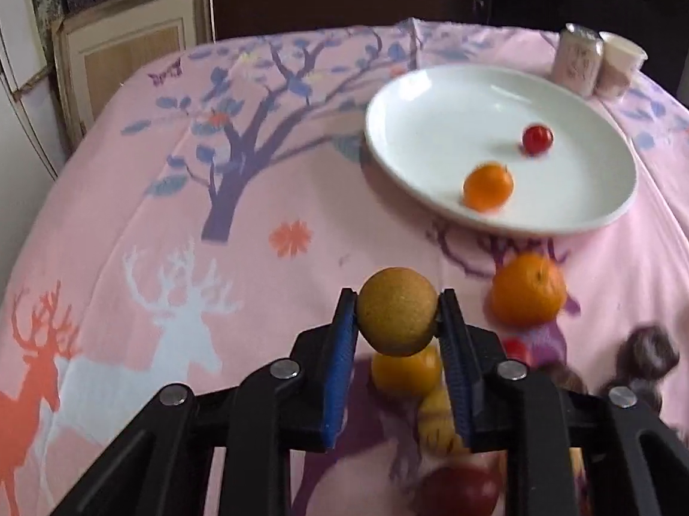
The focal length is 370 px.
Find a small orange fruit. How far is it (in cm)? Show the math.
Location: (489, 185)
Edge pixels: (463, 186), (513, 186)
Apparent size = 513 - 463 = 50 px
Real size ≈ 3.8 cm
Depth = focal length * real size / apparent size = 370 * 3.8 / 50 = 28.1 cm
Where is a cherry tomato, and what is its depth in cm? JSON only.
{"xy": [536, 141], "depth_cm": 32.3}
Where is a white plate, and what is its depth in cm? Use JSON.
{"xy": [436, 122], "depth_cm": 36.4}
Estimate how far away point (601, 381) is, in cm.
19.0
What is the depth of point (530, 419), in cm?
6.2
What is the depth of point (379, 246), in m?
0.258
